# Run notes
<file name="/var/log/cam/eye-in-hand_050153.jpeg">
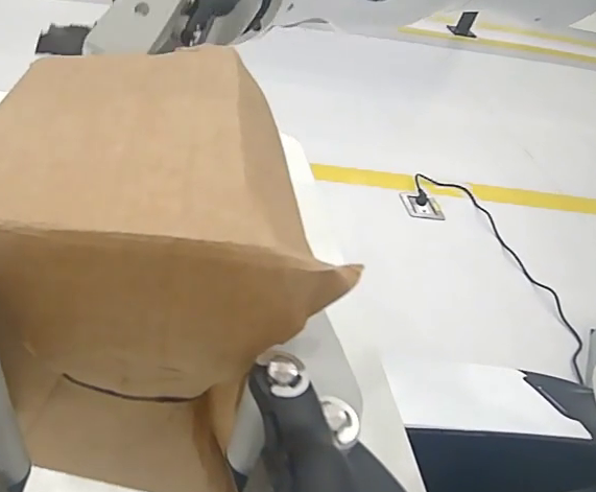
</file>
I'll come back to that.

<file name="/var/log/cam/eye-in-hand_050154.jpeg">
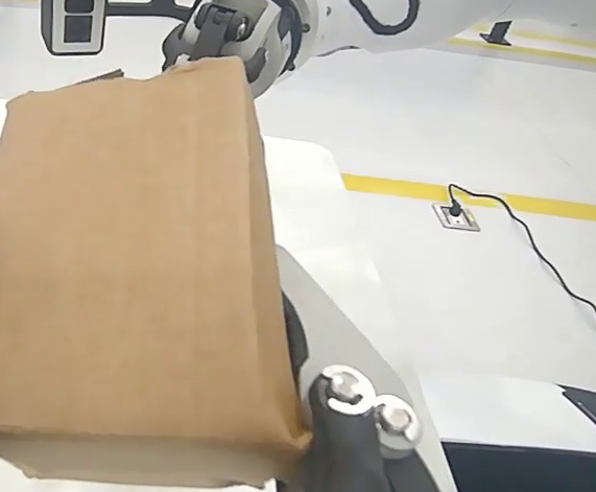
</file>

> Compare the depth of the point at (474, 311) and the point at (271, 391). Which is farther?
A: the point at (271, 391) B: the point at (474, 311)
B
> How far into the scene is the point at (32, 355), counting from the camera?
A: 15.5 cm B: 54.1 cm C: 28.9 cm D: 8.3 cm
D
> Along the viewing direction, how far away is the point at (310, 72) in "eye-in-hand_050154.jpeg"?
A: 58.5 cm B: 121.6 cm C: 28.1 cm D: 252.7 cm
D
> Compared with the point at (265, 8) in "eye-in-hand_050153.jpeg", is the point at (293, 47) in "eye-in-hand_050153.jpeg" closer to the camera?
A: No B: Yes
A
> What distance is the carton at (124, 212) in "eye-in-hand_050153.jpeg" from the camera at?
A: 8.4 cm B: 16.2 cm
A
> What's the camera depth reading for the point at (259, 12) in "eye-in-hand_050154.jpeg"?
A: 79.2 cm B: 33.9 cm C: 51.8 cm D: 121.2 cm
B
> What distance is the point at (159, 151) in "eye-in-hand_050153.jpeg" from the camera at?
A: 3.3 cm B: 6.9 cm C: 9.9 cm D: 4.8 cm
C
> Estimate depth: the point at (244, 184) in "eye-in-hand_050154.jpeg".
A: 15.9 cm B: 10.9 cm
B
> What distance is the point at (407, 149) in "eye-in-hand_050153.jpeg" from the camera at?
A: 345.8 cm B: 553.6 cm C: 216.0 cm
C
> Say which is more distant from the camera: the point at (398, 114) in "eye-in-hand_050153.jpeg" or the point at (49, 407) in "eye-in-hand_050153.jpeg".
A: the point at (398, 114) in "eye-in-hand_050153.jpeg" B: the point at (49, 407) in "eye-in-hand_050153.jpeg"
A
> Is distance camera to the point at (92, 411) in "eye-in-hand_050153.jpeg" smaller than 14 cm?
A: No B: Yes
B
